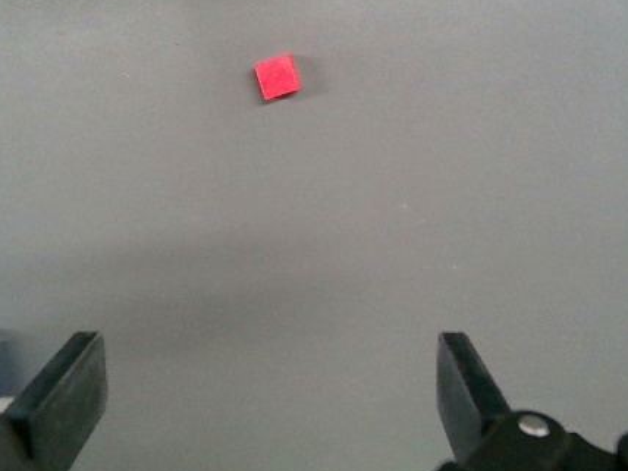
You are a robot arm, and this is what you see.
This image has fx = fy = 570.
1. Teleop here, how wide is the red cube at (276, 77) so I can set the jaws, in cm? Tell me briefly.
The breadth of the red cube at (276, 77) is about 4.3 cm.
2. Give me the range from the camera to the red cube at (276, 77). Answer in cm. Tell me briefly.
The range from the camera to the red cube at (276, 77) is 57.1 cm.
